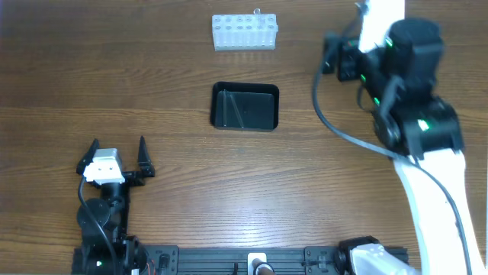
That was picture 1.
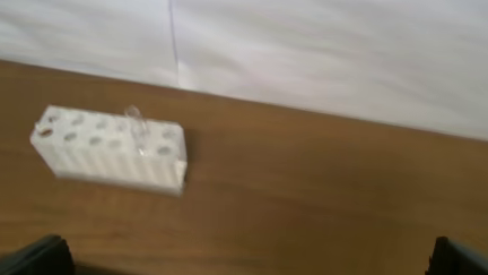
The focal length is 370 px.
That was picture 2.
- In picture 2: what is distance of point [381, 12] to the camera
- roughly 45.6 centimetres
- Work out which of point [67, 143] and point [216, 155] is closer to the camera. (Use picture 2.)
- point [67, 143]
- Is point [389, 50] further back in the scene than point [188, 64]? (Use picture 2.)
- no
